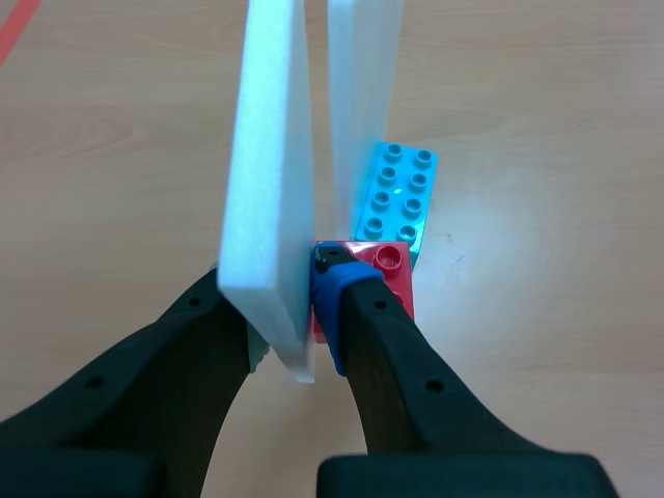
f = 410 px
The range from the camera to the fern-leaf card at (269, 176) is 63 millimetres.
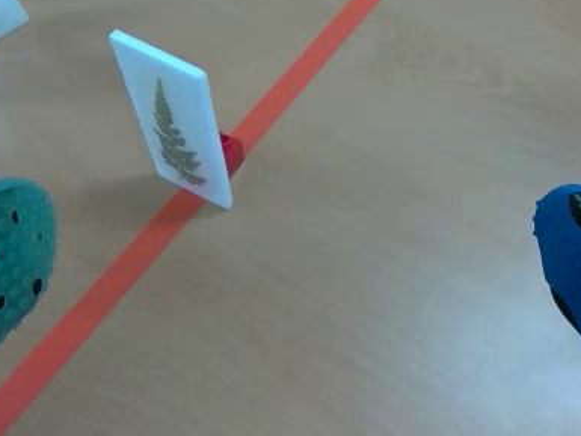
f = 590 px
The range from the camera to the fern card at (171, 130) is 337 millimetres.
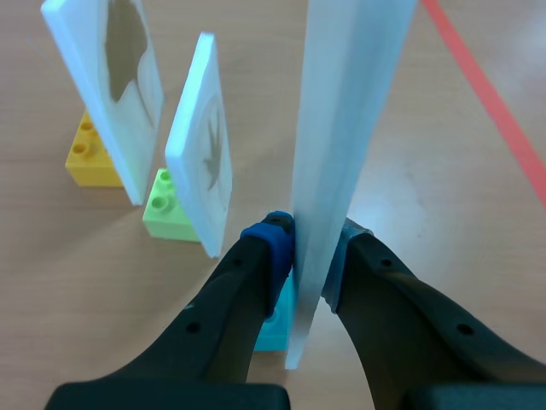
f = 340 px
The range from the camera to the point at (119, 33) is 142 millimetres.
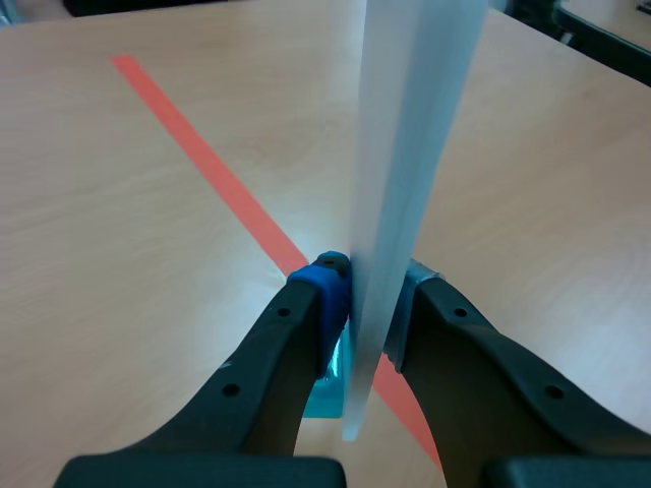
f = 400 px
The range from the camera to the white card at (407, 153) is 60 millimetres.
